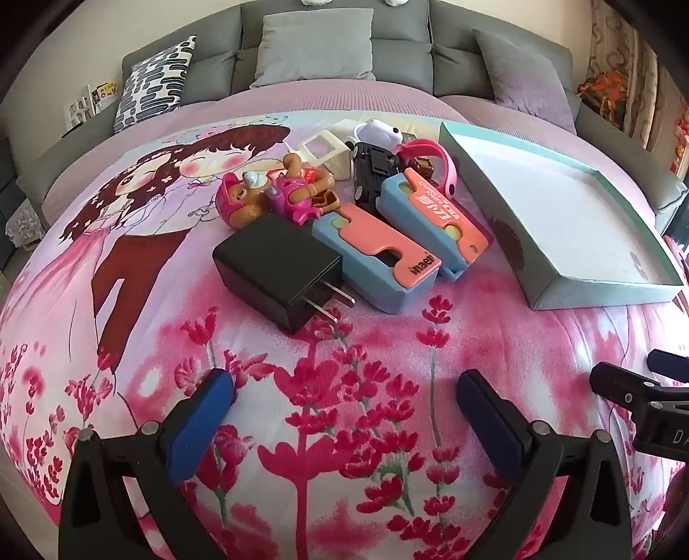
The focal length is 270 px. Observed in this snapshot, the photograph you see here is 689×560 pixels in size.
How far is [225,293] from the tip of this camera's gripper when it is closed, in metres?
0.073

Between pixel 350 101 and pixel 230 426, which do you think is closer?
pixel 230 426

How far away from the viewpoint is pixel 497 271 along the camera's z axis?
144mm

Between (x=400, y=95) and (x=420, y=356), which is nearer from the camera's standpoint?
(x=420, y=356)

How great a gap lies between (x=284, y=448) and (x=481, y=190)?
20.8 cm

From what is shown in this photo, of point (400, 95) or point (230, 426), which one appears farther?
point (400, 95)

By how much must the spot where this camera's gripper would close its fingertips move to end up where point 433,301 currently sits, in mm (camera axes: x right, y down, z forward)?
(47, -32, 0)

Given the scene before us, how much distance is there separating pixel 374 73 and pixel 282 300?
0.959m

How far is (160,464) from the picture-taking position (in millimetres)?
48

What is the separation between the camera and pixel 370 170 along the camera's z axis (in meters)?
0.171

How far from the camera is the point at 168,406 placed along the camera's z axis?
0.310 feet

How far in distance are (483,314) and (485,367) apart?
0.100ft

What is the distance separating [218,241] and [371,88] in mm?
637

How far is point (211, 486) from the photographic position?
0.074m

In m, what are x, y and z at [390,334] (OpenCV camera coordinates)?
(0.021, 0.017, 0.118)

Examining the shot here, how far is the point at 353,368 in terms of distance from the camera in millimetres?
108

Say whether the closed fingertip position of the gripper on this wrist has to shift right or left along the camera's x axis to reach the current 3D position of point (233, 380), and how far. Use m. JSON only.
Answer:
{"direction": "left", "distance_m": 0.048}

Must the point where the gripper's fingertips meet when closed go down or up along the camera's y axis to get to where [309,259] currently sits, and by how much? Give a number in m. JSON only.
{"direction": "up", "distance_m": 0.051}

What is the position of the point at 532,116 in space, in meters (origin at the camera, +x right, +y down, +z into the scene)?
(0.638, -0.606, 0.558)

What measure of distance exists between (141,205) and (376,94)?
547mm

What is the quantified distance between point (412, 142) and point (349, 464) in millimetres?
217

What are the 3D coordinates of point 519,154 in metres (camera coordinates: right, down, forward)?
(0.225, -0.181, 0.246)

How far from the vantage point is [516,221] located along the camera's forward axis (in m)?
0.128

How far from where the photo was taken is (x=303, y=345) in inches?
4.52

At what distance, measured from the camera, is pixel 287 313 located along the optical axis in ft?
0.344

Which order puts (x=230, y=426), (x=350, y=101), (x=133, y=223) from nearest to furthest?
(x=230, y=426) < (x=133, y=223) < (x=350, y=101)

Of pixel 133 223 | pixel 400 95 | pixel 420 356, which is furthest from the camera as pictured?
pixel 400 95
